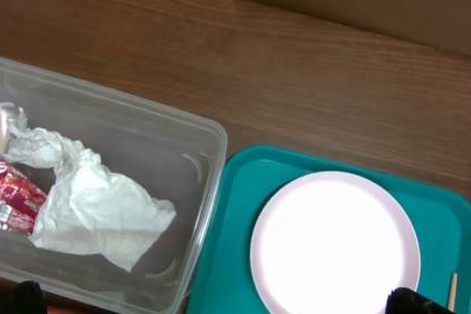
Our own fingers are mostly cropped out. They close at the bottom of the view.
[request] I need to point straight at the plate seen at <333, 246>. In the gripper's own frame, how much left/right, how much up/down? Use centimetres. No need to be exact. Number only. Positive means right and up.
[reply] (+13, -18)
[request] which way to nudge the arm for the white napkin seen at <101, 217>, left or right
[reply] left
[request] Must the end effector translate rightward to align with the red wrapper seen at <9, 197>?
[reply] No
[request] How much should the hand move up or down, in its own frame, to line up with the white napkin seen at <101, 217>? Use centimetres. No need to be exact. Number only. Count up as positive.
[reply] -13
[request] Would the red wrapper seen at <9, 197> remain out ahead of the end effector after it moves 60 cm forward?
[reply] No
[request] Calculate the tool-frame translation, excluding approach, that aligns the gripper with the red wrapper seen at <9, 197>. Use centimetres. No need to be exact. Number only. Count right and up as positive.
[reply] (-22, -12)
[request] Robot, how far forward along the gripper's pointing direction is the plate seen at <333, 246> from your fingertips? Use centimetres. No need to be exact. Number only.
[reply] 26
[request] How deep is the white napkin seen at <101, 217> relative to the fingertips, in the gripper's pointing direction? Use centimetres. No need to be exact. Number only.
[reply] 25
